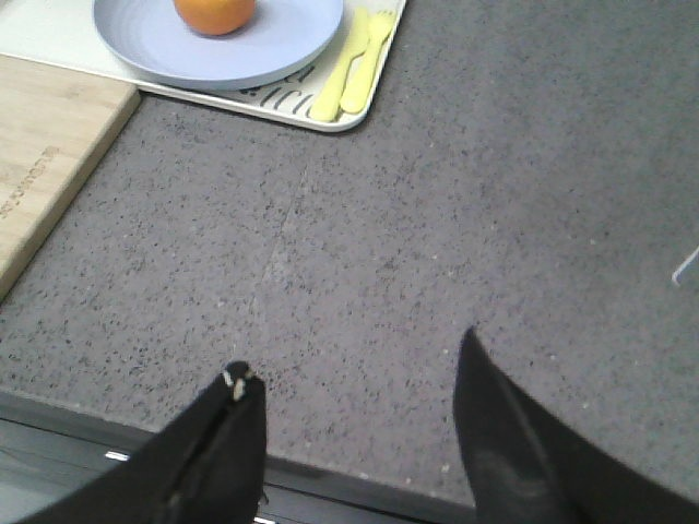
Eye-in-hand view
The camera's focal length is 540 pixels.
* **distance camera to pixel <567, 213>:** 41.2 cm
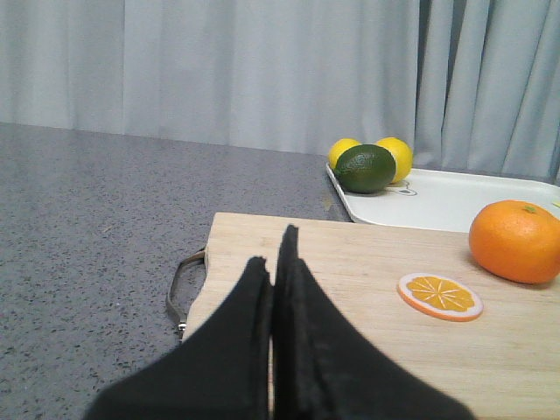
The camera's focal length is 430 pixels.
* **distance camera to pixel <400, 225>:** 47.5 cm
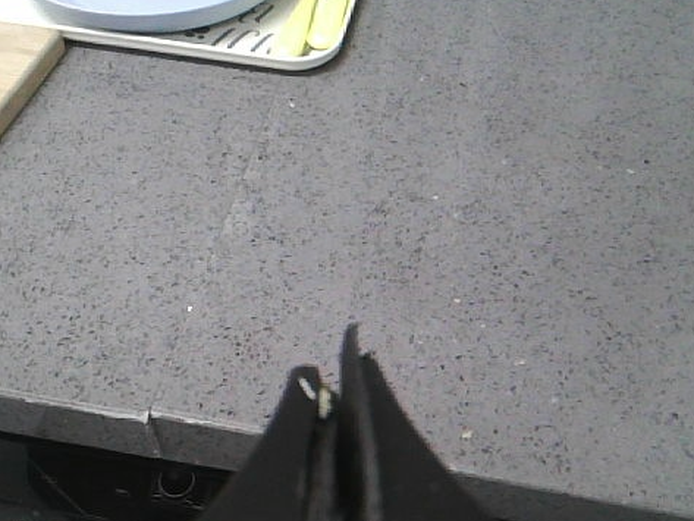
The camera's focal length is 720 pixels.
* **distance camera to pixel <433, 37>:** 52.0 cm
